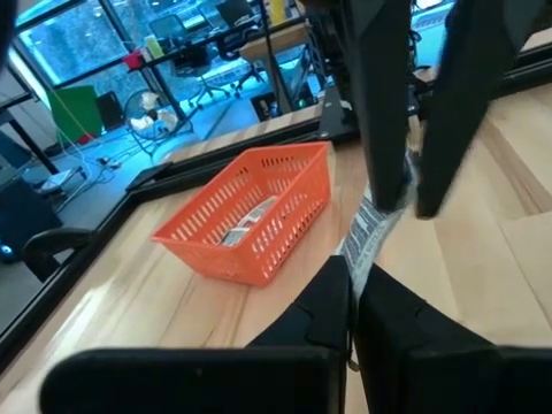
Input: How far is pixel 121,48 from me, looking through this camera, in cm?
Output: Roughly 415.2 cm from the viewpoint.
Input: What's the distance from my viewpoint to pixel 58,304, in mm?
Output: Approximately 442 mm.
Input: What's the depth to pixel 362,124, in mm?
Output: Looks like 82 mm.
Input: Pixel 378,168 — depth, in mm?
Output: It's roughly 82 mm from the lens.
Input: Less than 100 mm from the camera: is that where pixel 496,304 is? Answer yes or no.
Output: No
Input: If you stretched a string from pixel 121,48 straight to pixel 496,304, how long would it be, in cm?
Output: They're about 465.8 cm apart.
